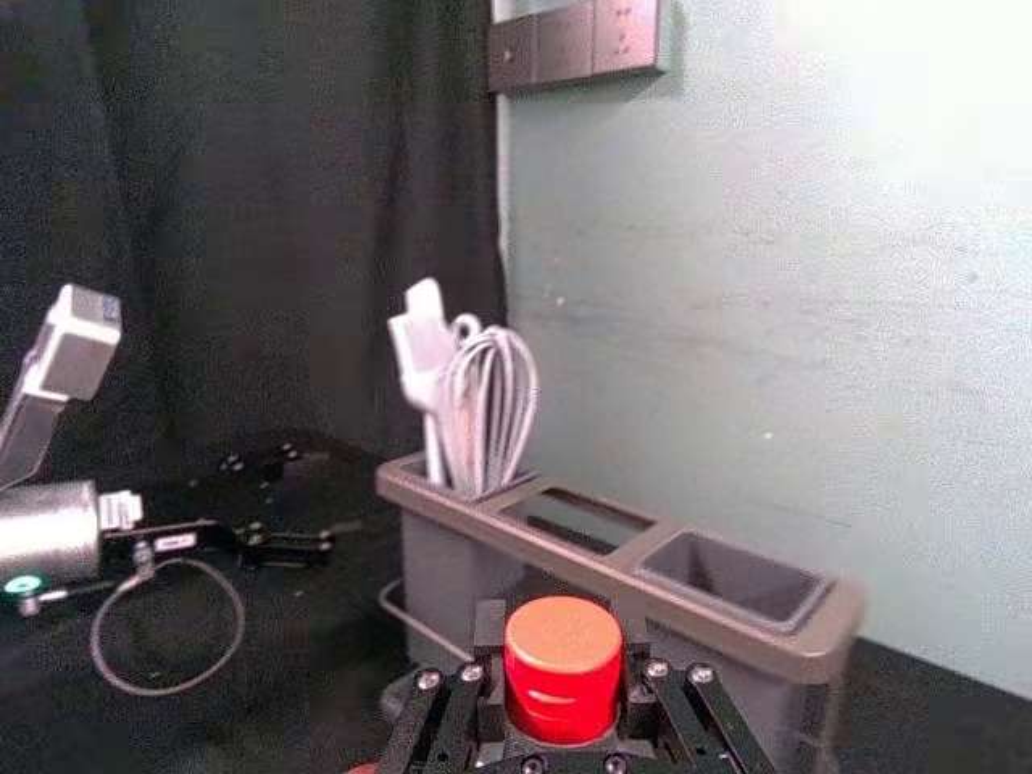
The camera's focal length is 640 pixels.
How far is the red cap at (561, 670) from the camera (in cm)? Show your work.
Physical span ≈ 2.5 cm
Endpoints: (505, 670), (623, 670)
Span in the image = 623 − 505 = 118 px
Distance = focal length × physical span ÷ span in the image = 640 × 2.5 ÷ 118 = 13.6 cm
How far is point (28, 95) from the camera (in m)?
0.63
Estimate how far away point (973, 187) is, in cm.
60.1
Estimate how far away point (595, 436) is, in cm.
93.1
